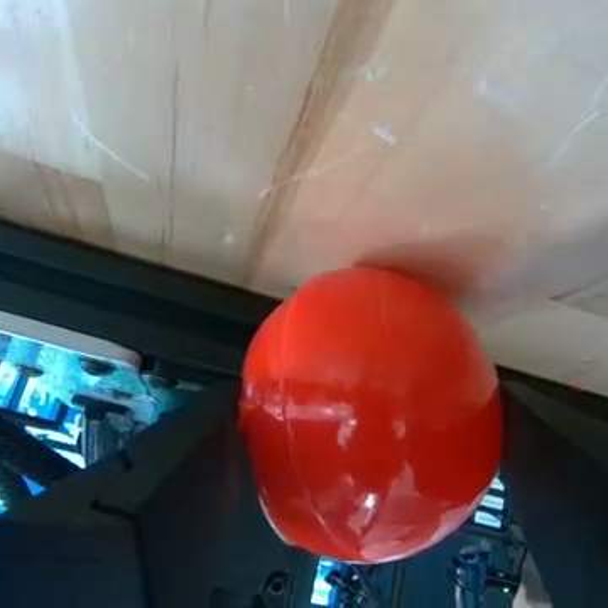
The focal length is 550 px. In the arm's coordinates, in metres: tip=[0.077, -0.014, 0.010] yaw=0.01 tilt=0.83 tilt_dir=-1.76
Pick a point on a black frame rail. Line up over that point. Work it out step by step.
Black frame rail: pixel (12, 249)
Where the gripper would land: (387, 283)
Error right in the image: about -0.088 m
Error up in the image: about -0.003 m
Image right, in the arm's axes = (cos(yaw), sin(yaw)) = (cos(0.01), sin(0.01)) = (1.000, 0.010)
Image up, in the arm's axes = (-sin(yaw), cos(yaw)) = (-0.010, 1.000)
Move = error right * image right + error up * image up = -0.088 * (1.000, 0.010) + (-0.003) * (-0.010, 1.000) = (-0.088, -0.004) m
New position = tip + move = (0.077, -0.014) + (-0.088, -0.004) = (-0.011, -0.018) m
Length of the move = sqrt((-0.088)^2 + (-0.004)^2) = 0.088 m
Lined up before moving (within 0.02 m)? 0.088 >= 0.02, so no
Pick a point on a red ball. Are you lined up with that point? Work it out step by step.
Red ball: pixel (370, 414)
Where the gripper would land: (387, 283)
Error right in the image: about 0.000 m
Error up in the image: about 0.023 m (measured in the arm's xy plane; from this camera angle, the point appears below the landing spot)
Image right, in the arm's axes = (cos(yaw), sin(yaw)) = (cos(0.01), sin(0.01)) = (1.000, 0.010)
Image up, in the arm's axes = (-sin(yaw), cos(yaw)) = (-0.010, 1.000)
Move = error right * image right + error up * image up = 0.000 * (1.000, 0.010) + 0.023 * (-0.010, 1.000) = (0.000, 0.023) m
New position = tip + move = (0.077, -0.014) + (0.000, 0.023) = (0.077, 0.009) m
Length of the move = sqrt(0.000^2 + 0.023^2) = 0.023 m
Lined up (within 0.02 m)? 0.023 >= 0.02, so no
